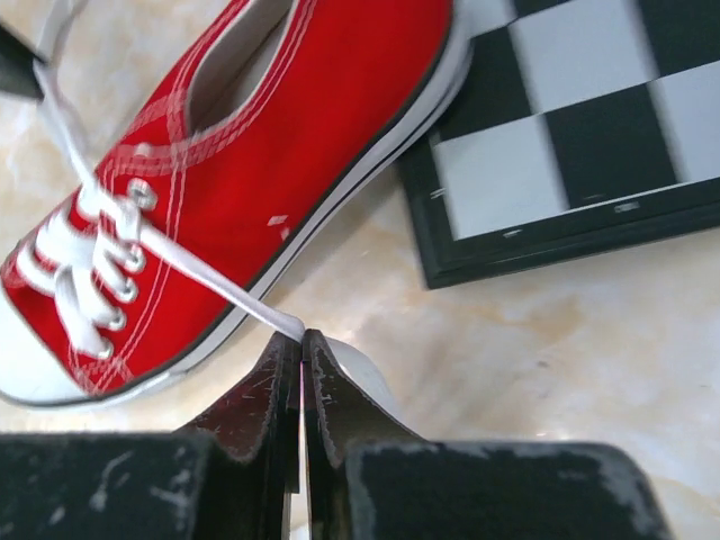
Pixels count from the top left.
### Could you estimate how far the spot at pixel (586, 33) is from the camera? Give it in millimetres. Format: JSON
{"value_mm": 173}

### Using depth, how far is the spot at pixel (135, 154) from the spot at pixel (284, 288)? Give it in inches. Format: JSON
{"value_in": 3.5}

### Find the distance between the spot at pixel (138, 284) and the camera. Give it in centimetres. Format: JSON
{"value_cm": 16.9}

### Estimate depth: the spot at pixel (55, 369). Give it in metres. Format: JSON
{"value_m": 0.192}

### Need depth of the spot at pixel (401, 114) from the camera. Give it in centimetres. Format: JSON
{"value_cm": 15.4}

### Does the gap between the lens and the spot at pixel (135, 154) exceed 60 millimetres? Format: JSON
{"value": true}

